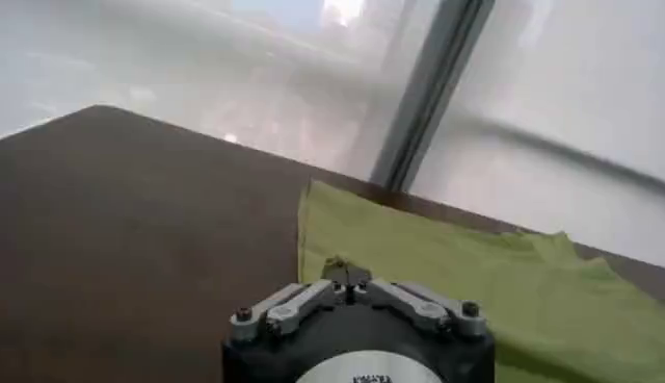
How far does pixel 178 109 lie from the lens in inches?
26.69

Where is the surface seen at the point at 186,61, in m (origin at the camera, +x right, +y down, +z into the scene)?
(-0.270, -0.244, 0.641)

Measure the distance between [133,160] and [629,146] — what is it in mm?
978

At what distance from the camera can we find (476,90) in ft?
2.34

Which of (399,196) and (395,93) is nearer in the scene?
(399,196)

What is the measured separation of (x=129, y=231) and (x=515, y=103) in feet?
2.44

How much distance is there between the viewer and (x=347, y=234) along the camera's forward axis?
40.3 centimetres

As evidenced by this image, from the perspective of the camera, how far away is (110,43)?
616 mm

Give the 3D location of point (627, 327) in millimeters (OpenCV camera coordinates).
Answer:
(354, 161, 407)

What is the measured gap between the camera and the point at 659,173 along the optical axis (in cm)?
79.6

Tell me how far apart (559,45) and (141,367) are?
831 millimetres

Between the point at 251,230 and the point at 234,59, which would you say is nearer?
the point at 251,230

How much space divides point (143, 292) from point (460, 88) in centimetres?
68.6

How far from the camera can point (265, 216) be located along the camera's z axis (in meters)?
0.39

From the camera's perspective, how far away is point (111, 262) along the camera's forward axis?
0.26 m

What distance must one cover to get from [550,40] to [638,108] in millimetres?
263

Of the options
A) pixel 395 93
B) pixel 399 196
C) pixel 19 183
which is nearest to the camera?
pixel 19 183

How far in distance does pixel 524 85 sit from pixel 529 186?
0.24 meters

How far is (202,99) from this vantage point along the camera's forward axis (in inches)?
26.51

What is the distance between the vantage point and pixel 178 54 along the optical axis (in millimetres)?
634

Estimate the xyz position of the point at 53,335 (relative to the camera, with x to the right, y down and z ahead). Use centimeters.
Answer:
(-16.5, 8.5, 20.3)

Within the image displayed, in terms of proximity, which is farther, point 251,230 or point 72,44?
point 72,44

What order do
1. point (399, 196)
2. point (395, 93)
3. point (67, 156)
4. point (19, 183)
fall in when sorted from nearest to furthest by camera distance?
point (19, 183) < point (67, 156) < point (399, 196) < point (395, 93)
